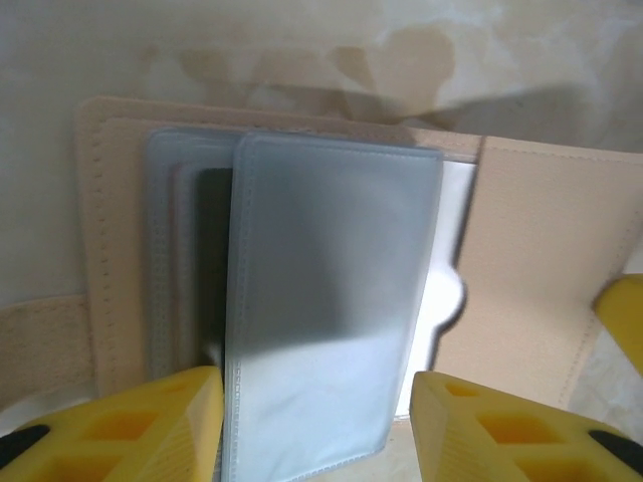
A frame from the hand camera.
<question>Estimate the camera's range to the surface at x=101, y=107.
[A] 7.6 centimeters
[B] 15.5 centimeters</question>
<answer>A</answer>
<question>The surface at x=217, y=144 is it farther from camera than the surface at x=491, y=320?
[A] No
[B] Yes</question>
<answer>A</answer>
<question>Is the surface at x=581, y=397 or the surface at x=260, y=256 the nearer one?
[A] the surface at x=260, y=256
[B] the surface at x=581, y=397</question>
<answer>A</answer>
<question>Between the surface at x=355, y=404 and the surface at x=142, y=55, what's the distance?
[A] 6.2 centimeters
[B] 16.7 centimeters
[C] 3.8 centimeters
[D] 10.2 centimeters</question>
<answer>D</answer>
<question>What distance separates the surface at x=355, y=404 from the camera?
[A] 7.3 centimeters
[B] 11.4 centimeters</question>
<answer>B</answer>
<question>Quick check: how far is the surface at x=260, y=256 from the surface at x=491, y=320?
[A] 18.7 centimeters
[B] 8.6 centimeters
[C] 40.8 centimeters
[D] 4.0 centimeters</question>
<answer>B</answer>
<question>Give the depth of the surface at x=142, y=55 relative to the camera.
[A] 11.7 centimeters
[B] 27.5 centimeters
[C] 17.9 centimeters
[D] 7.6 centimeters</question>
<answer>D</answer>
